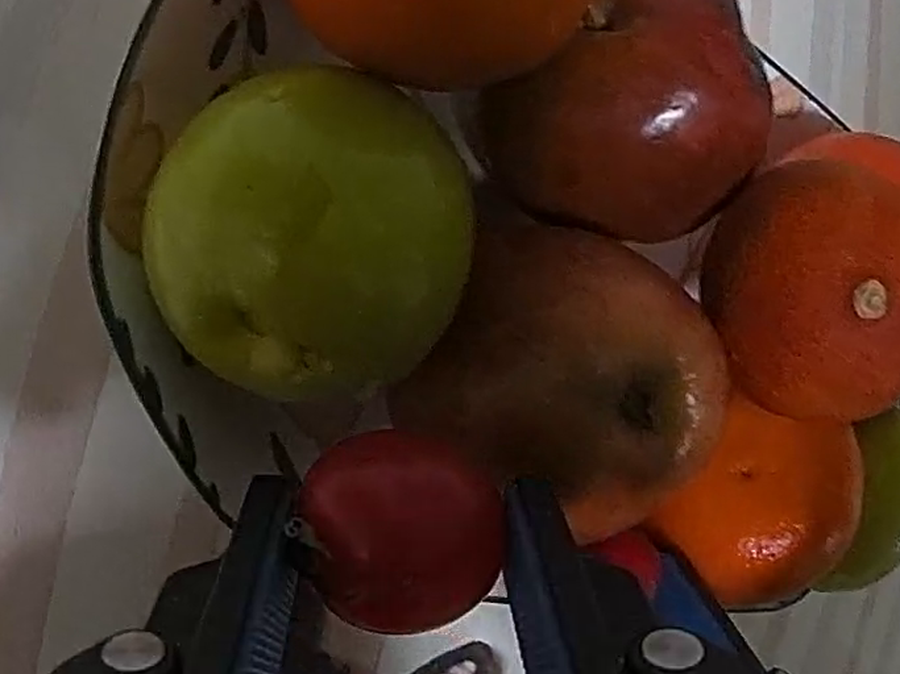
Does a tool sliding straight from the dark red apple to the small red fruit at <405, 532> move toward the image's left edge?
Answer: yes
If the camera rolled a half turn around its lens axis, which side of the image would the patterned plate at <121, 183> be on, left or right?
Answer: right
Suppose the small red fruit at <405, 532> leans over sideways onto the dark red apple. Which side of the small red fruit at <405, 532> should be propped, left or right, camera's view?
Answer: right
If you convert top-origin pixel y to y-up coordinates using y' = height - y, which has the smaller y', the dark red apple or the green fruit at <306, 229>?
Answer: the green fruit
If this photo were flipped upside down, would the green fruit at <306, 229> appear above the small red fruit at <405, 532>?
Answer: no
